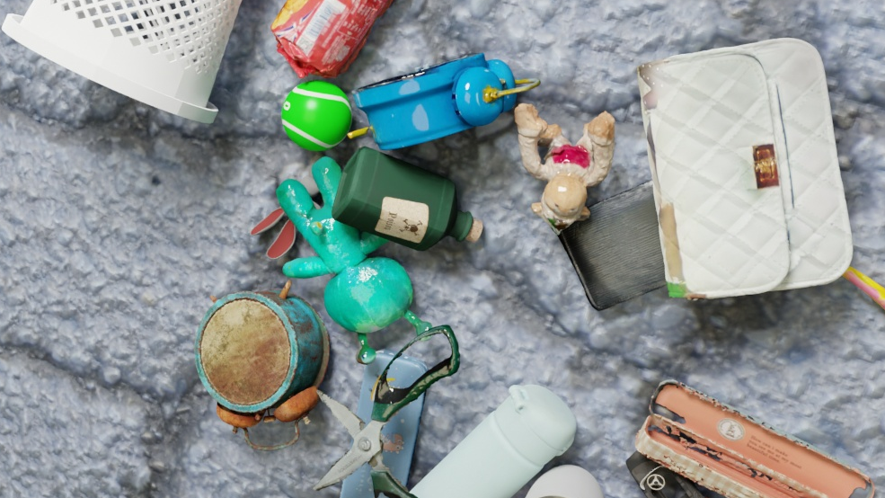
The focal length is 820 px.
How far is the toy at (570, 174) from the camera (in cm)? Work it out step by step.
Edge pixels: (522, 103), (559, 230)
Physical span ≈ 11.1 cm
Span in the image = √((559 − 522)² + (230 − 103)²) = 132 px
Distance from the camera = focal length × physical span ÷ span in the image = 820 × 11.1 ÷ 132 = 69.0 cm
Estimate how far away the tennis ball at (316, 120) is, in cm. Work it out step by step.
Edge pixels: (281, 115), (352, 115)
Physical span ≈ 6.6 cm
Span in the image = 352 − 281 = 71 px
Distance from the camera = focal length × physical span ÷ span in the image = 820 × 6.6 ÷ 71 = 76.2 cm
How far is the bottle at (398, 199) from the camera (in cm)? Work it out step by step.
Edge pixels: (340, 177), (481, 233)
Physical span ≈ 13.5 cm
Span in the image = √((481 − 340)² + (233 − 177)²) = 152 px
Distance from the camera = focal length × physical span ÷ span in the image = 820 × 13.5 ÷ 152 = 72.8 cm
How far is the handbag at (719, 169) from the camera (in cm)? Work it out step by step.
Edge pixels: (729, 47), (763, 293)
Physical span ≈ 19.2 cm
Span in the image = √((763 − 729)² + (293 − 47)²) = 248 px
Distance from the camera = focal length × physical span ÷ span in the image = 820 × 19.2 ÷ 248 = 63.5 cm
